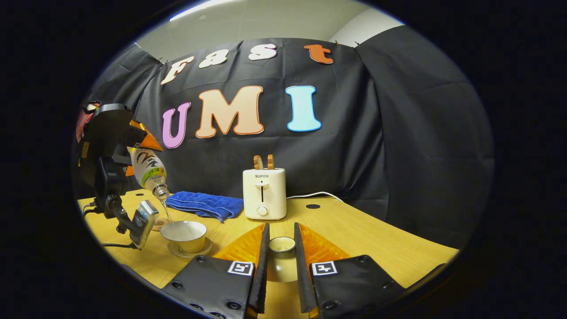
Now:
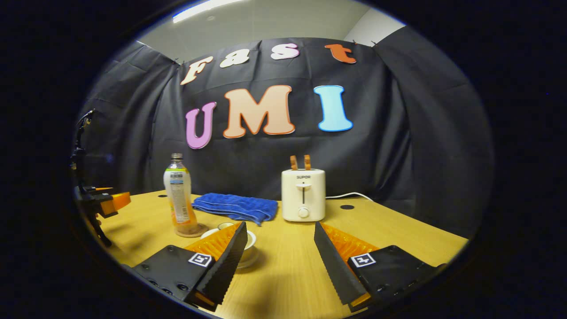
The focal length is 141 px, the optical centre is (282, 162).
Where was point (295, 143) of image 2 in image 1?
[264, 143]
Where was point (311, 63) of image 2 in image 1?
[286, 63]
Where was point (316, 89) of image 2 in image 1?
[288, 90]
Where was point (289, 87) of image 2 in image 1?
[260, 88]
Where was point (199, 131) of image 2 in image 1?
[174, 131]
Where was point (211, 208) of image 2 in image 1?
[180, 205]
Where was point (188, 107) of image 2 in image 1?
[165, 107]
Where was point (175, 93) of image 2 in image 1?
[154, 92]
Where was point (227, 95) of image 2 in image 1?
[200, 95]
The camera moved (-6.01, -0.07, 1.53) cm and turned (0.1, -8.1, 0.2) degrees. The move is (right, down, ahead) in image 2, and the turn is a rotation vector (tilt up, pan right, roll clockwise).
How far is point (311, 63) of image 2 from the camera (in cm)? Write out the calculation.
In image 1: (286, 63)
Lens distortion: too large to triangulate
Depth by eye ≈ 66.8 cm
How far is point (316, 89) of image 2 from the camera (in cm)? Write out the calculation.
In image 1: (288, 90)
Lens distortion: too large to triangulate
Depth by eye ≈ 66.4 cm
